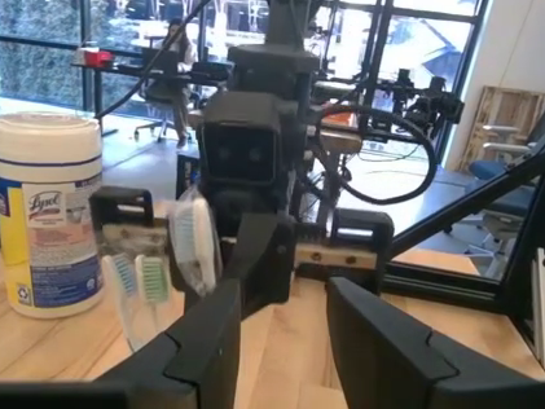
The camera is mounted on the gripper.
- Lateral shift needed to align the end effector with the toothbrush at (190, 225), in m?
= 0.038 to the left
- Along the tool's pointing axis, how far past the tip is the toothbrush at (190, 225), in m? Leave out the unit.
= 0.087
